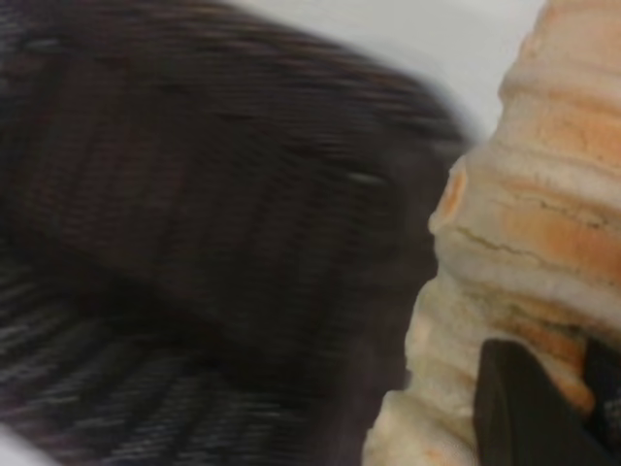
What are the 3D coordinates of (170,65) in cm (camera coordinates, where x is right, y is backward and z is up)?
(-7.7, -33.7, 9.8)

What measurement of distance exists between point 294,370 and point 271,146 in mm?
119

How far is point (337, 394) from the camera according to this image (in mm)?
300

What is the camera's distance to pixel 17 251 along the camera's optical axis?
35.1cm

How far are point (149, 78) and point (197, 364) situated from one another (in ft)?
0.539

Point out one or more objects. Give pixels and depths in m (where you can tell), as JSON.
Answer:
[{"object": "ridged bread", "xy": [542, 194]}, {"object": "blurred basket", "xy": [194, 194], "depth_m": 0.324}]

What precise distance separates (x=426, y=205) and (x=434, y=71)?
2.67 inches

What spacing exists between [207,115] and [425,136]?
0.394 ft

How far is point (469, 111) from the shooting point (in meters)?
0.292

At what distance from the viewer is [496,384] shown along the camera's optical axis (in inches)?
4.30

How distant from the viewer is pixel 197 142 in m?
0.327

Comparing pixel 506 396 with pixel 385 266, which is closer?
pixel 506 396

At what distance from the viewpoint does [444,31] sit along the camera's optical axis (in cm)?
29.8

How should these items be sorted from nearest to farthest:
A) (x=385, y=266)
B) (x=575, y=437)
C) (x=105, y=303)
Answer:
(x=575, y=437) → (x=385, y=266) → (x=105, y=303)

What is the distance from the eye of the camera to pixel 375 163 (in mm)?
302

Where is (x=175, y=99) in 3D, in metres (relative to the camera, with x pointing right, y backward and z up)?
(-0.074, -0.335, 0.078)

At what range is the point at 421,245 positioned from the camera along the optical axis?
0.294m

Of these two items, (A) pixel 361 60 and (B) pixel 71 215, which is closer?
(A) pixel 361 60
